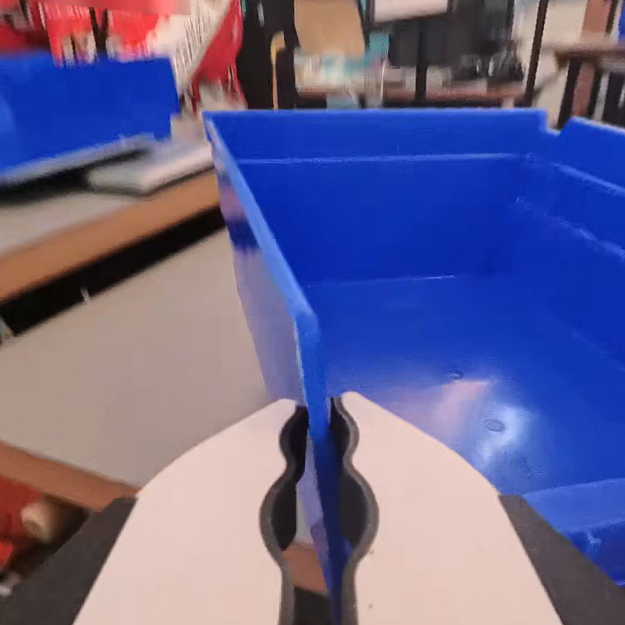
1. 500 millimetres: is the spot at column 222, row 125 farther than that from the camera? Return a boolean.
false
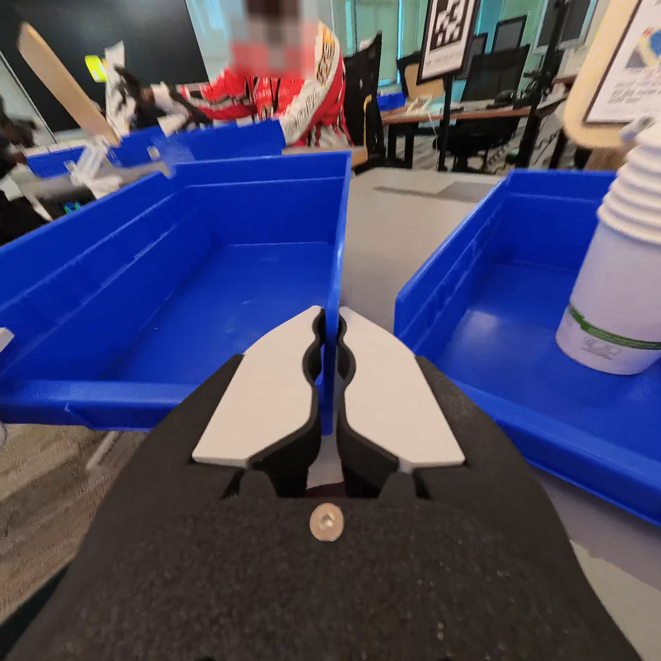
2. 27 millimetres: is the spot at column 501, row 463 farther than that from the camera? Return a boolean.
true
